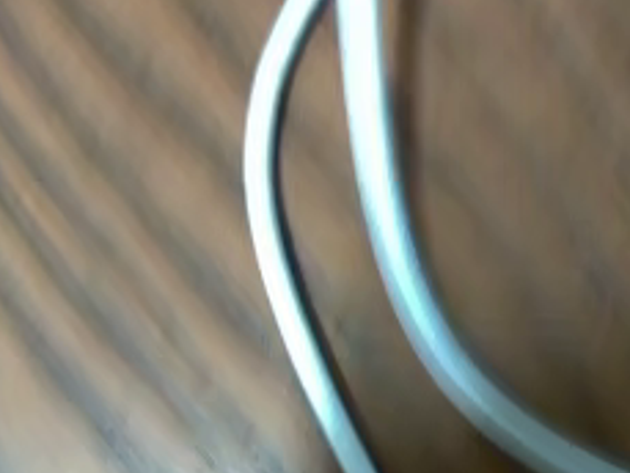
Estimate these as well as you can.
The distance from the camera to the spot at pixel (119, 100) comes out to 10.9 cm.
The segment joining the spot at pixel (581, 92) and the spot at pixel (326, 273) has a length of 3.6 cm.
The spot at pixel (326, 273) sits 10.3 cm from the camera.
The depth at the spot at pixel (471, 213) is 10.2 cm.
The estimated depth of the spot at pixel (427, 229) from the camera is 10.2 cm.
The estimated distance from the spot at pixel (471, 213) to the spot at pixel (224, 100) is 3.2 cm.
